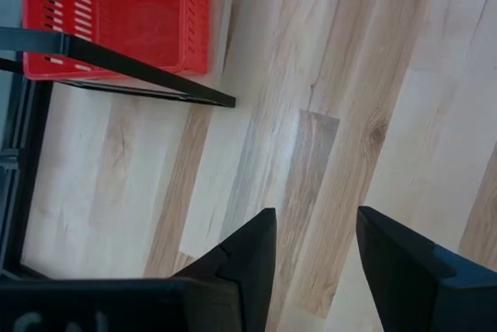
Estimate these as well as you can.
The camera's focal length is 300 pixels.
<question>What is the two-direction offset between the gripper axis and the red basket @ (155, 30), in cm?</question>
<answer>left by 15.2; up by 8.6</answer>
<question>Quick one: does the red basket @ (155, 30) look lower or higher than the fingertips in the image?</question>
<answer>higher</answer>
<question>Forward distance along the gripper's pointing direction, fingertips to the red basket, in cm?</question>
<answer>24.6</answer>
